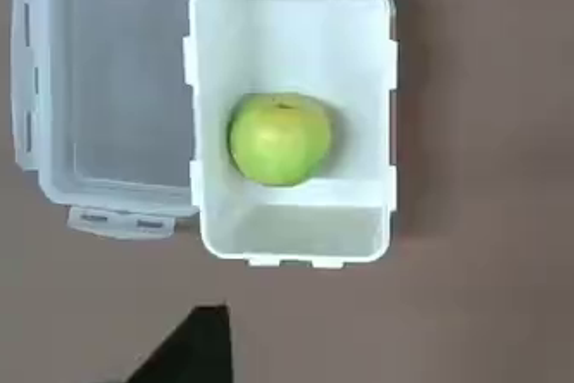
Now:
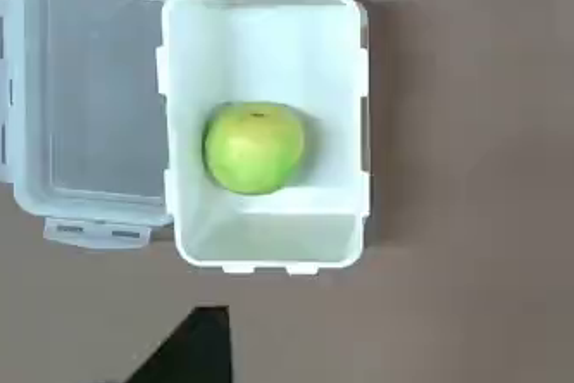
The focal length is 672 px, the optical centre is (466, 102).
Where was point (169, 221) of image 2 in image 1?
[195, 212]
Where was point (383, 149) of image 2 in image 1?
[409, 141]
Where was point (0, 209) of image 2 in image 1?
[25, 197]
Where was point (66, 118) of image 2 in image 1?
[91, 106]
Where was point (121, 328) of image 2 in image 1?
[144, 318]
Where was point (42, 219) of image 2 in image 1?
[66, 208]
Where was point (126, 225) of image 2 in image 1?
[151, 215]
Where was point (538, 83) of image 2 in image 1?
[568, 77]
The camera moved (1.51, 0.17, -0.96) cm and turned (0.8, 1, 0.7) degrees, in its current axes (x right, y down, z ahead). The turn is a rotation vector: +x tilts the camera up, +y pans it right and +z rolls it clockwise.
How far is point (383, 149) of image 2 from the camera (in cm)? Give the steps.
In image 1: (409, 141)
Lens distortion: small
With the camera's turn undone = (409, 141) rotated by (-0.8, -1, -0.7) degrees = (398, 151)
Parallax in x = 398 - 383 = 15 px
Pixels from centre = 398 - 466 = -68 px
Depth = (focal length · move right - pixels from centre · move ahead) / parallax = (672 · 1.51 - (-68) · (-0.96)) / 15 = (1014.72 - 65.28) / 15 = 949.44 / 15 = 63.3 cm
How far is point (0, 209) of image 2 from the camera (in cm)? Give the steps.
In image 1: (25, 197)
Lens distortion: too large to triangulate
Depth ≈ 62.9 cm
